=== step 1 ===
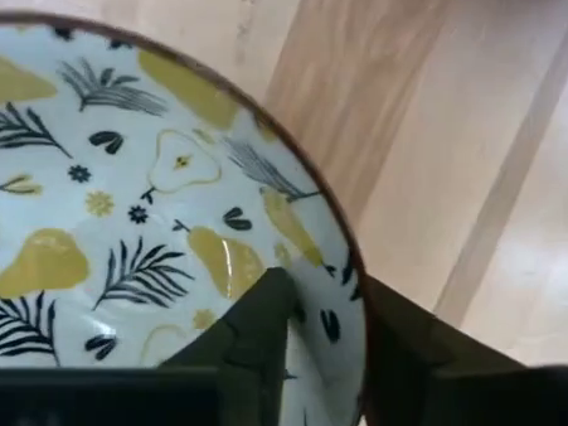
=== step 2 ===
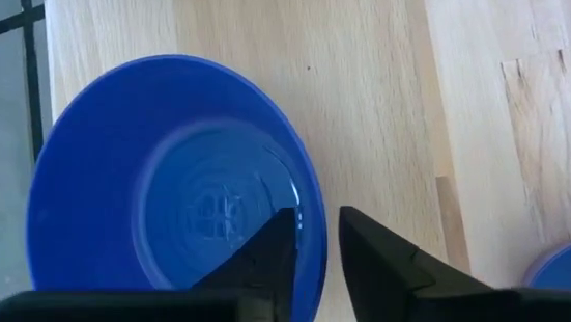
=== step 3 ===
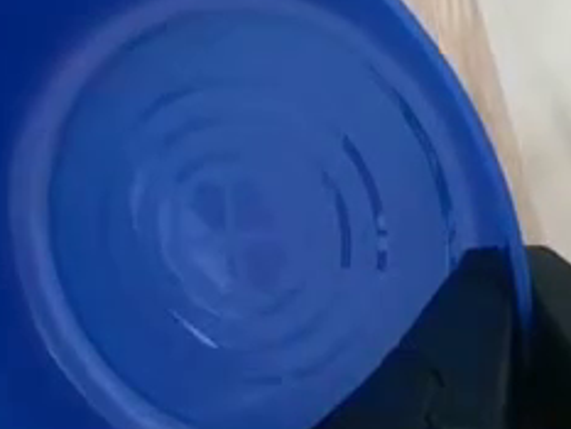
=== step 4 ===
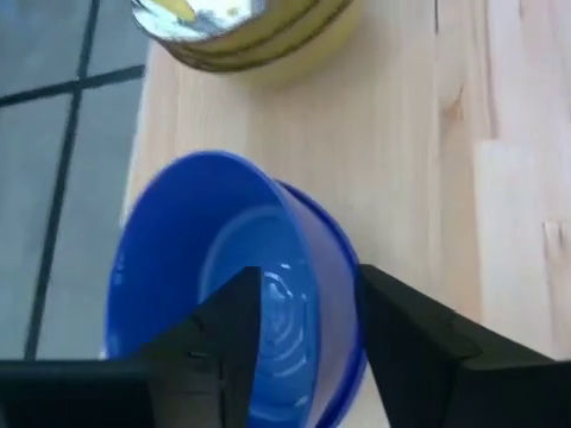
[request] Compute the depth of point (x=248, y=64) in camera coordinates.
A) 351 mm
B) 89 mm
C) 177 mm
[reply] C)
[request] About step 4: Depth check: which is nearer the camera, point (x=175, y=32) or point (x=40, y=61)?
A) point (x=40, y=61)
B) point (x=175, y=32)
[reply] B)
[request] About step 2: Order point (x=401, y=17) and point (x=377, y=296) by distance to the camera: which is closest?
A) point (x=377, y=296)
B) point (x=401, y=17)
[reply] A)
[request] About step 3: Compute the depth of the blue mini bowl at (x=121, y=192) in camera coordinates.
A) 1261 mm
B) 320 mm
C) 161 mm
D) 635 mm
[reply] C)
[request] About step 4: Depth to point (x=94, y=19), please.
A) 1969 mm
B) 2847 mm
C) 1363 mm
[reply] A)
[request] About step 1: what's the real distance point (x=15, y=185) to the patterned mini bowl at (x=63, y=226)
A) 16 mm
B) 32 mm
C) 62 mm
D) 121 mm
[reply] A)
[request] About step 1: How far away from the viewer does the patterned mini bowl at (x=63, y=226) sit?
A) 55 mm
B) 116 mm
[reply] B)
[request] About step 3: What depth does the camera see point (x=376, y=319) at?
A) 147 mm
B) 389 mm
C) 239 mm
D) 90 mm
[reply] A)
